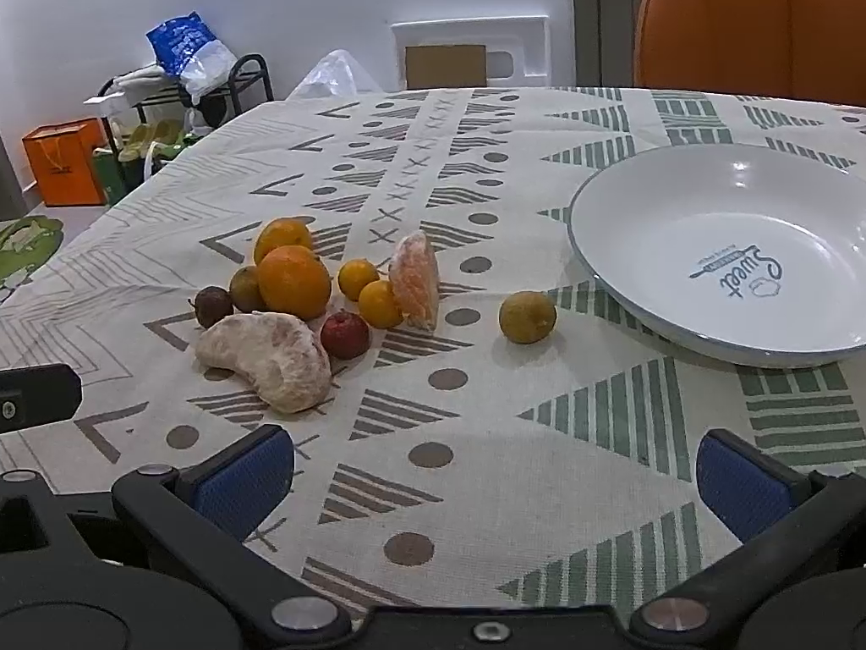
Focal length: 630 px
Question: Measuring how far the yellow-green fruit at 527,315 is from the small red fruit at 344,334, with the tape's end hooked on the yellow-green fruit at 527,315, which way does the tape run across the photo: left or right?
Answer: Left.

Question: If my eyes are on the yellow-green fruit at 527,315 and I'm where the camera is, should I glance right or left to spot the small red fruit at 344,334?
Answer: Left.

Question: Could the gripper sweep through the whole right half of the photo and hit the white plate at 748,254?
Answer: Yes.

